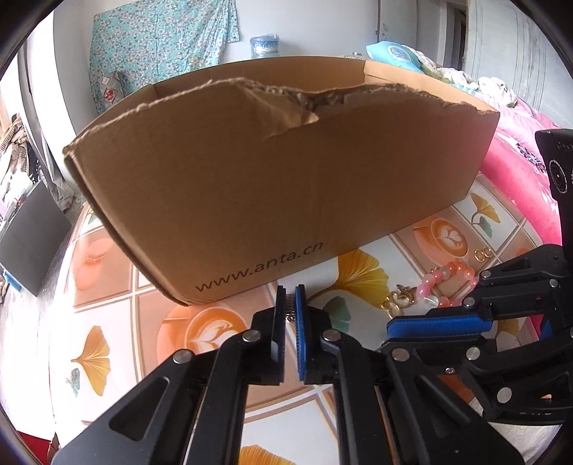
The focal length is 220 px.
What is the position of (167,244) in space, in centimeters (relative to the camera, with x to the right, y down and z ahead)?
(-5.0, 0.1, 8.2)

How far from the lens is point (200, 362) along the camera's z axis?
0.069m

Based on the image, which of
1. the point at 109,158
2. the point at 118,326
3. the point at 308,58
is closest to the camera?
the point at 109,158

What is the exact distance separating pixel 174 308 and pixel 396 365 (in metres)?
0.131

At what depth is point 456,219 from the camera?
173 millimetres

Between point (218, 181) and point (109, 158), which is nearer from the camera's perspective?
point (109, 158)

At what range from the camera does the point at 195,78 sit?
18.9 cm

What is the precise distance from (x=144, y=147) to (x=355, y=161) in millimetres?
82

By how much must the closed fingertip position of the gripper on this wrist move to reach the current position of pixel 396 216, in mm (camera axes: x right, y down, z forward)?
(80, -52, 15)

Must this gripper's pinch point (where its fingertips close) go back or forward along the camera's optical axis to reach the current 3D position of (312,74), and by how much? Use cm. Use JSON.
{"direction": "forward", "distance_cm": 10.5}

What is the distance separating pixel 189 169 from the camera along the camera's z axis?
0.063 meters

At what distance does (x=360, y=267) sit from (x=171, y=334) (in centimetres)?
13.2

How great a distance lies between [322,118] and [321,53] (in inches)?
94.66

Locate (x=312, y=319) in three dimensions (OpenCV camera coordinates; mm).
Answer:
(11, 35, 93)

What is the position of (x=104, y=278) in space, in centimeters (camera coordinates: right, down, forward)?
(-15.6, 3.2, 13.9)

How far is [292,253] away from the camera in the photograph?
0.404 feet

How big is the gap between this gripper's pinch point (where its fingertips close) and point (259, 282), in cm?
1.9

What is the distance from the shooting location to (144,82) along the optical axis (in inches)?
47.64

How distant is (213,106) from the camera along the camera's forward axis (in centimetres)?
5.1

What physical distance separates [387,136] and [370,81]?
0.267m

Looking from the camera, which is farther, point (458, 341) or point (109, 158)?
point (458, 341)

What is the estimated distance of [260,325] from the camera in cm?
9.0

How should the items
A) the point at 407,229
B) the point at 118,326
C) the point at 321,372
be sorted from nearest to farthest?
the point at 321,372, the point at 118,326, the point at 407,229

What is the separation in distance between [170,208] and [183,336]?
8.6 centimetres

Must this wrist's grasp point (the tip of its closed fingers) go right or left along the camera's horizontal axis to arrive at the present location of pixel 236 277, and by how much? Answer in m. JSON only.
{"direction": "left", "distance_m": 0.028}

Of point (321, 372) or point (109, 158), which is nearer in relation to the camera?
point (109, 158)

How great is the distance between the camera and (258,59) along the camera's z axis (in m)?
0.201
